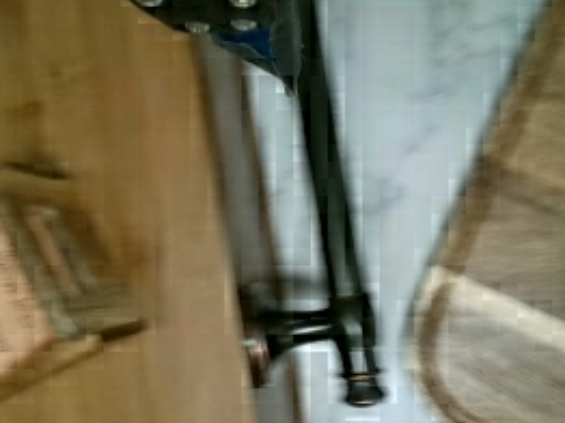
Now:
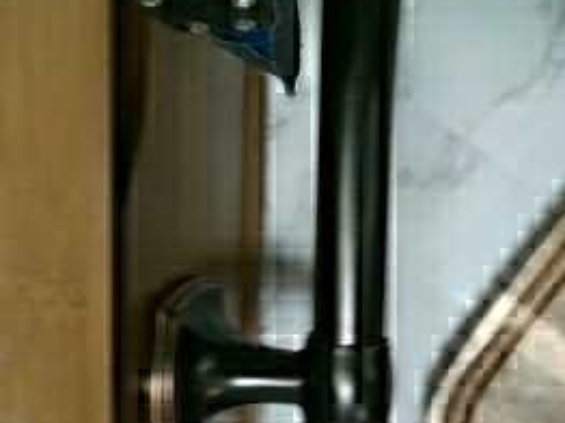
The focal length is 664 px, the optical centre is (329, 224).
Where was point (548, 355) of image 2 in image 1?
[468, 297]
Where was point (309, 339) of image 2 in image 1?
[327, 299]
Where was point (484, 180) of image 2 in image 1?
[408, 203]
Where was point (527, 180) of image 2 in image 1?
[433, 197]
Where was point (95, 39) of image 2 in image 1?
[203, 159]
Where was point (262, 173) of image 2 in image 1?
[272, 227]
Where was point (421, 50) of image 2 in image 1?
[355, 134]
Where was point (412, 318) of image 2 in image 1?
[384, 297]
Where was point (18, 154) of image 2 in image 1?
[173, 220]
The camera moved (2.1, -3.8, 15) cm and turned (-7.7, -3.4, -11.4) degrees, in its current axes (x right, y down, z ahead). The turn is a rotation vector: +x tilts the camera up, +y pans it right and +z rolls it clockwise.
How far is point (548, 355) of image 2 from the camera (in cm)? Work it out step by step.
Same point in image 1: (468, 297)
Lens distortion: small
Without the rotation = (468, 297) rotated by (7.7, 3.4, 11.4) degrees = (500, 238)
Shift in y = 238 - 355 = -117 px
Pixels from centre = 238 - 224 = 14 px
Depth = (focal length * move down - pixels from centre * move ahead) / shift = (664 * (-3.8) - 14 * 15) / (-117) = (-2523.2 - 210) / (-117) = -2733.2 / (-117) = 23.4 cm
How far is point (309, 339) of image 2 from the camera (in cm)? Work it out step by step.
Same point in image 1: (327, 299)
Lens distortion: small
Without the rotation = (327, 299) rotated by (7.7, 3.4, 11.4) degrees = (360, 212)
Shift in y = 212 - 339 = -127 px
Pixels from centre = 212 - 224 = -12 px
Depth = (focal length * move down - pixels from centre * move ahead) / shift = (664 * (-3.8) - (-12) * 15) / (-127) = (-2523.2 - (-180)) / (-127) = -2343.2 / (-127) = 18.5 cm
